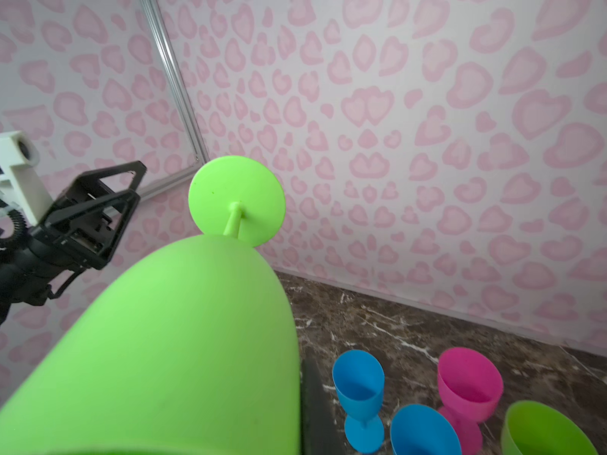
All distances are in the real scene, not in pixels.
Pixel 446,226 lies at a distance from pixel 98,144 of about 91 centimetres.
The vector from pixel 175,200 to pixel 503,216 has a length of 92 centimetres.
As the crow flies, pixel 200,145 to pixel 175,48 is 27 centimetres.
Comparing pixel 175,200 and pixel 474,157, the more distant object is pixel 175,200.
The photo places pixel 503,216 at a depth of 55 centimetres.
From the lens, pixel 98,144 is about 67 centimetres away.
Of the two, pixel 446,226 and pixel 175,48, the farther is pixel 175,48.
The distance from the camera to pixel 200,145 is 89 centimetres.
